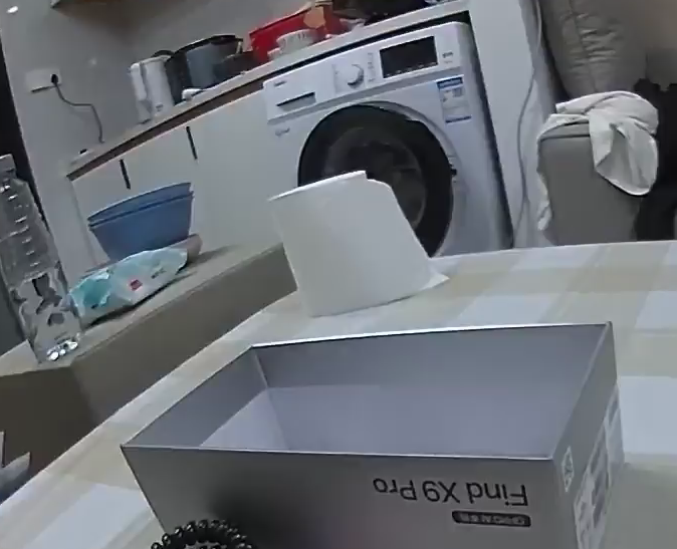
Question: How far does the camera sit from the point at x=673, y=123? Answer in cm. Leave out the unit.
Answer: 117.3

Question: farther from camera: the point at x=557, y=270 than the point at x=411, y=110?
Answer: No.

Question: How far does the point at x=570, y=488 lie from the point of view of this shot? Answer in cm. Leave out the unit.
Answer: 15.5

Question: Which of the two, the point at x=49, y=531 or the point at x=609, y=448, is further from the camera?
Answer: point at x=49, y=531

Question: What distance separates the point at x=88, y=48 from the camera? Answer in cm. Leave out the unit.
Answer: 251.3

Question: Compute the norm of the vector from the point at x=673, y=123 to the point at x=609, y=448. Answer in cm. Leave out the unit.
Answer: 121.0

